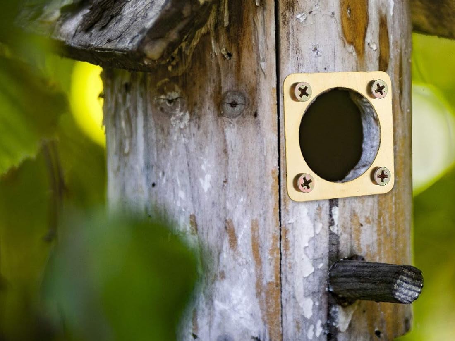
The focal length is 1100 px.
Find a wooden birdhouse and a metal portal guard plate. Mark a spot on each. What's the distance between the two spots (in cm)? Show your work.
Wooden birdhouse: at (278, 64), depth ≈ 48.3 cm
Metal portal guard plate: at (296, 110), depth ≈ 48.6 cm
Gap across the image ≈ 2.2 cm
Depth gap = 48.6 - 48.3 = 0.3 cm
Distance = √(gap across the image² + depth gap²) = √(2.2² + 0.3²) = 2.2 cm
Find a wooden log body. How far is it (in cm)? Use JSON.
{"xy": [242, 152], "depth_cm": 48.3}
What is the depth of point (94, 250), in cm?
31.2
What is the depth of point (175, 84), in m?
0.484
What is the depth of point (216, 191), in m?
0.485
